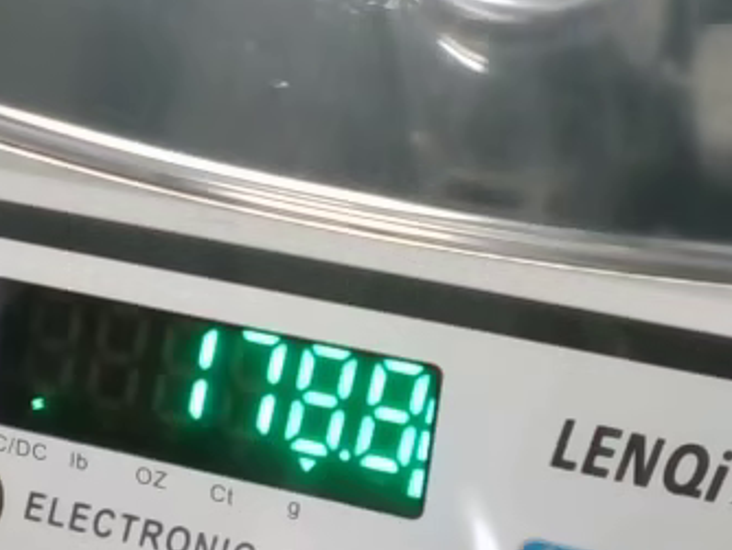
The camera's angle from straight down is 20°.
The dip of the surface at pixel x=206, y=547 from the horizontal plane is 28°.
